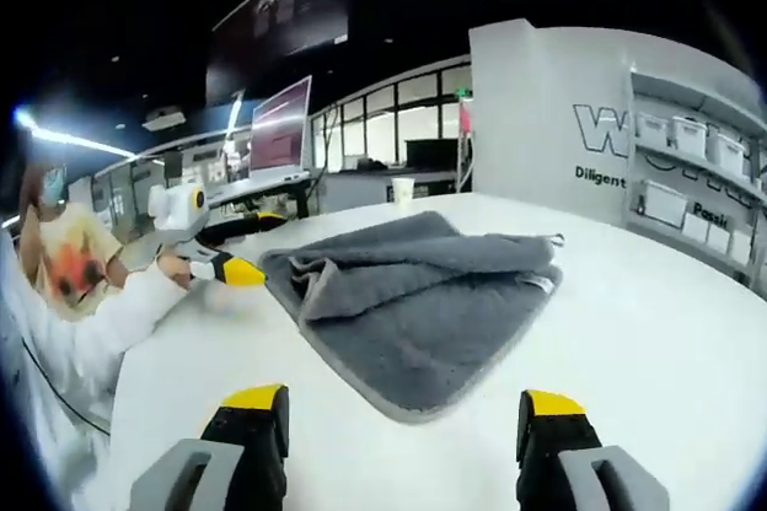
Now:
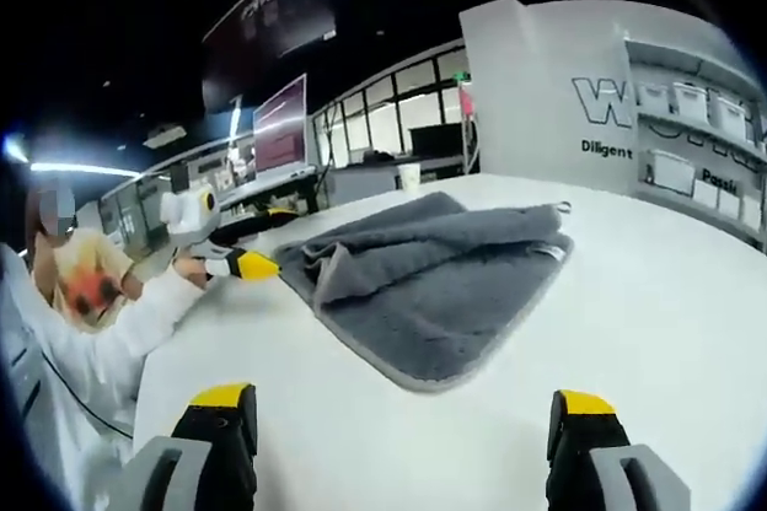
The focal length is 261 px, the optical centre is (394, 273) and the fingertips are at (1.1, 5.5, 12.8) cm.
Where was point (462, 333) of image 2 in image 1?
[448, 363]
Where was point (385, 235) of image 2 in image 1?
[375, 254]
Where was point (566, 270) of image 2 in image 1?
[553, 302]
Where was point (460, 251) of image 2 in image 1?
[450, 275]
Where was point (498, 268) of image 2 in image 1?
[486, 295]
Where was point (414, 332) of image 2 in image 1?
[401, 359]
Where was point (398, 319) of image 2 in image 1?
[385, 345]
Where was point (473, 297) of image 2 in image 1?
[461, 326]
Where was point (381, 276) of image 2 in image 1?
[370, 298]
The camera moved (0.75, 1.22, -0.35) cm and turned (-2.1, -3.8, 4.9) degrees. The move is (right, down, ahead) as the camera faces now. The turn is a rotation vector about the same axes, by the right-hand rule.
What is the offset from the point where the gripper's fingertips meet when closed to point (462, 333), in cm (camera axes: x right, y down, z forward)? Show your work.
Match in image 1: (448, 363)
Lens distortion: too large to triangulate
Depth ≈ 19.6 cm
Right of the camera ≈ 5.3 cm
Down from the camera ≈ 4.7 cm
Offset = (right, down, depth) - fingertips = (5.3, 4.7, 19.6) - (1.1, 5.5, 12.8) = (4.2, -0.8, 6.8) cm
Is that point where the fingertips would close? no
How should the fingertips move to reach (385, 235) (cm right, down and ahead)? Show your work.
Match in image 1: (375, 254)
Lens distortion: small
With the camera's turn undone = (375, 254) rotated by (2.1, 3.8, -4.9) degrees = (390, 245)
Shift in y = 245 - 235 = 10 px
Pixels from centre = 245 - 273 = -28 px
Depth = (focal length · move down - pixels from centre · move ahead) / shift = (261 · 1.22 - (-28) · (-0.35)) / 10 = (318.42 - 9.8) / 10 = 308.62 / 10 = 30.9 cm
Right of the camera = (x - centre x) · depth / focal length = (385 - 394) · 30.9 / 261 = -1.1 cm
Down from the camera = (y - centre y) · depth / focal length = (235 - 273) · 30.9 / 261 = -4.5 cm
Offset = (right, down, depth) - fingertips = (-1.1, -4.5, 30.9) - (1.1, 5.5, 12.8) = (-2.2, -10.0, 18.1) cm
Is that point where the fingertips would close? no
